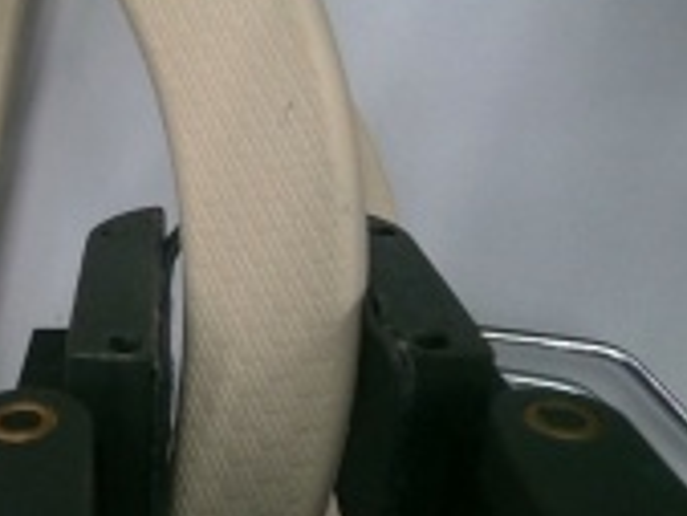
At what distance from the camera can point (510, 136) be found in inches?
6.22

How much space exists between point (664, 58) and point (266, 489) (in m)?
0.124

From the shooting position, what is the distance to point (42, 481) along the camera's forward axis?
0.059 meters

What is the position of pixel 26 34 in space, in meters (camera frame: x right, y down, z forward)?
(-0.055, -0.039, 0.144)

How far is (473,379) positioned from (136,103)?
0.092m

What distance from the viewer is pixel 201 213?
75 mm

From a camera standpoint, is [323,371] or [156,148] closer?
[323,371]

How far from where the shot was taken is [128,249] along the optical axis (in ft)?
0.282

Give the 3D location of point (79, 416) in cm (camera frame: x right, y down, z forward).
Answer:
(-2.0, 1.2, 6.6)

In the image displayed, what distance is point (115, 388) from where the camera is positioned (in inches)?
2.76

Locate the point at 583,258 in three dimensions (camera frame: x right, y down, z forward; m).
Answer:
(0.037, 0.000, 0.154)

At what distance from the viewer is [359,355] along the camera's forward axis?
79 mm

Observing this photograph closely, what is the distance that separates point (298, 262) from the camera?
0.077 meters

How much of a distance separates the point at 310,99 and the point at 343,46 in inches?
3.31

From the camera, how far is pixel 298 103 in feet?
0.249

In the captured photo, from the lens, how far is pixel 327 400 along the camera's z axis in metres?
0.078

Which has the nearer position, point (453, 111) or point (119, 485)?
point (119, 485)

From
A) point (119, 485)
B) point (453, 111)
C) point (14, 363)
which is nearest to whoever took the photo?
point (119, 485)

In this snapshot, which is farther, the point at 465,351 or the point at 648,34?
the point at 648,34

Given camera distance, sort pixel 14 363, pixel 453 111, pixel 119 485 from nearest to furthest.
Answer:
pixel 119 485 < pixel 14 363 < pixel 453 111

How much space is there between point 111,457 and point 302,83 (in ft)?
0.115

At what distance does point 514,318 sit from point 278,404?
0.077m

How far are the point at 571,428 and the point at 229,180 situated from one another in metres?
0.033
